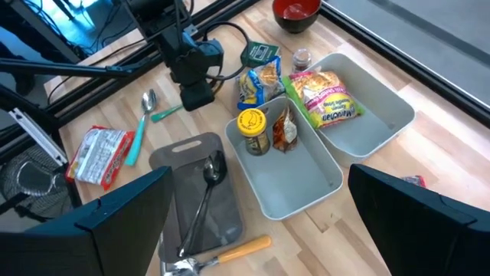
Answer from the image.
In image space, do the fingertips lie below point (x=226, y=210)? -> no
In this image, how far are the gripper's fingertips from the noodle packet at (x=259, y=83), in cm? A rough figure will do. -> 41cm
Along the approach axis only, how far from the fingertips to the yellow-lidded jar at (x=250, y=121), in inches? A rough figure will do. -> 12in
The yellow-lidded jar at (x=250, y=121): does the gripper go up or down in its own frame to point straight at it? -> down
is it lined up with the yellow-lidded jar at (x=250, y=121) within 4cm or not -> no
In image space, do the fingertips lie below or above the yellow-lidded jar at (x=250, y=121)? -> below
